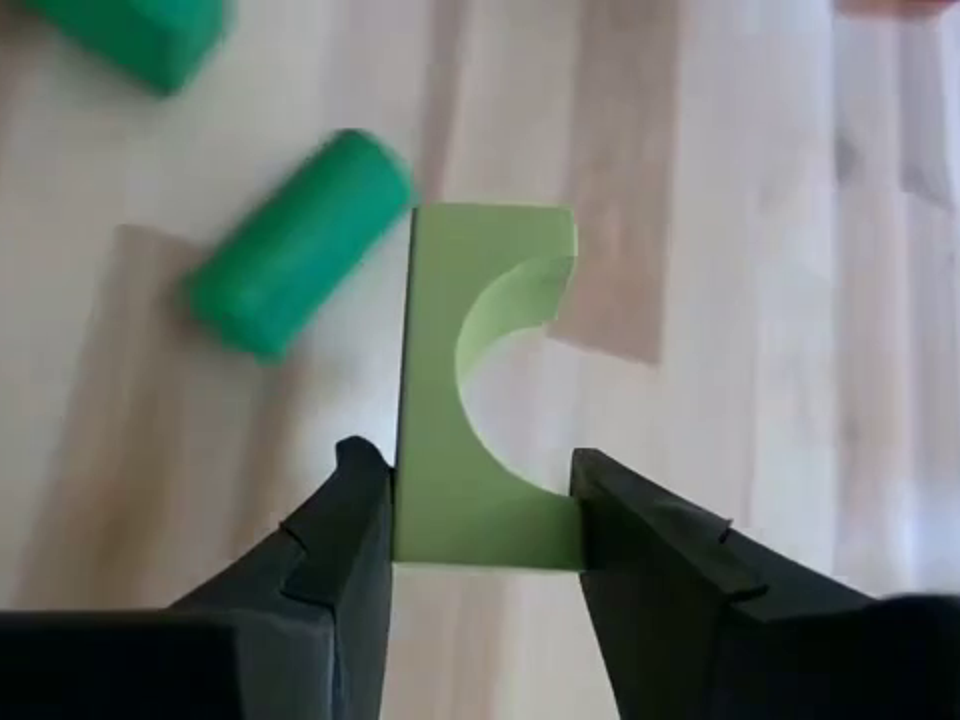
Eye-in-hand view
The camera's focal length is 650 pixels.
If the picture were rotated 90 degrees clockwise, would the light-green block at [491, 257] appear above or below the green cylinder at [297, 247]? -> Below
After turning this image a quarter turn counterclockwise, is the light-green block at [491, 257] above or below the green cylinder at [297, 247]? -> Above
